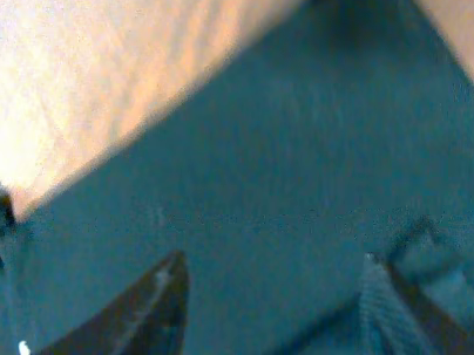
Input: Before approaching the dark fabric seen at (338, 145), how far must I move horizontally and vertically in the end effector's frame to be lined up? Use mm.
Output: right by 35 mm, down by 22 mm
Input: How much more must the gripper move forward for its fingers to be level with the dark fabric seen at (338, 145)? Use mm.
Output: roughly 127 mm
